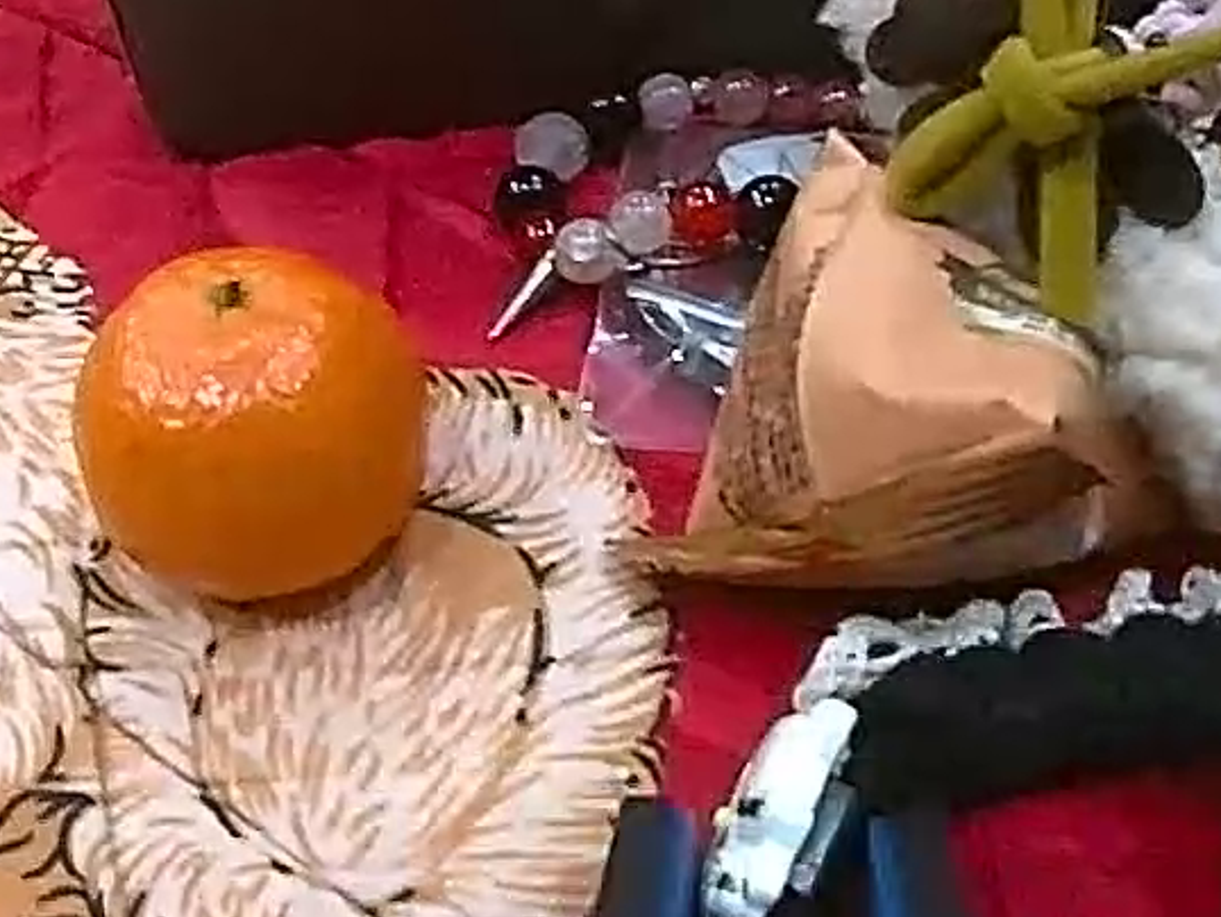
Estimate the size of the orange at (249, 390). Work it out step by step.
Real size: about 3.7 cm
Edges: (249, 248), (249, 600)
Apparent size = 600 - 248 = 352 px
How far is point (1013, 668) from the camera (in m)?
0.13
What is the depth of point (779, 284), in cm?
13.7
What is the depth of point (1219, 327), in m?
0.13
